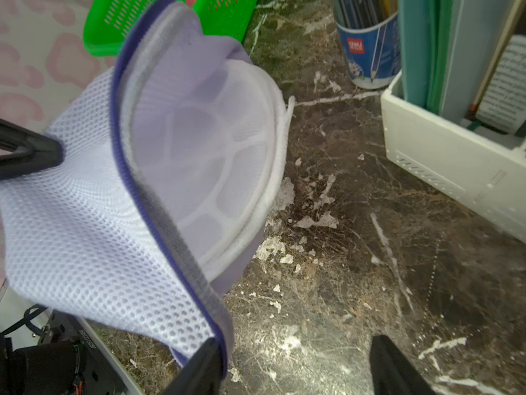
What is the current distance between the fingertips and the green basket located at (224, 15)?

It's 37.0 centimetres.

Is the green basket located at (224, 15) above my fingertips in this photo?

Yes.

